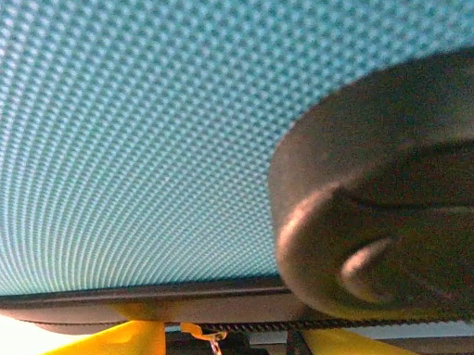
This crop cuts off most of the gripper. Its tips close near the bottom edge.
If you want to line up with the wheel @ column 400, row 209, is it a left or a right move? Right for the wheel @ column 400, row 209.
